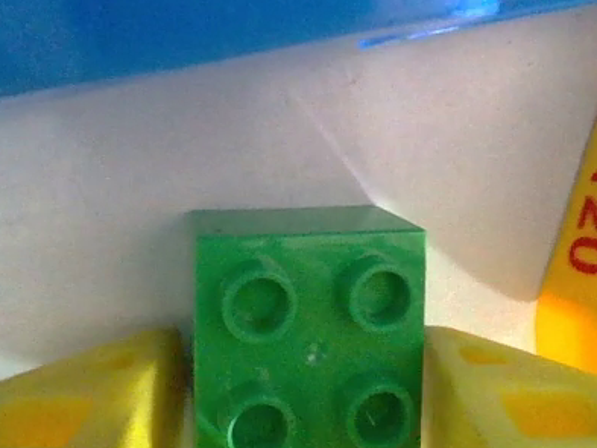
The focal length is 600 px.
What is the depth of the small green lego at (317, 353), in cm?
8.3
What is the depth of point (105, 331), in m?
0.09
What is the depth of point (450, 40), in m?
0.10
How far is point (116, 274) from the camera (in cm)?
9.1
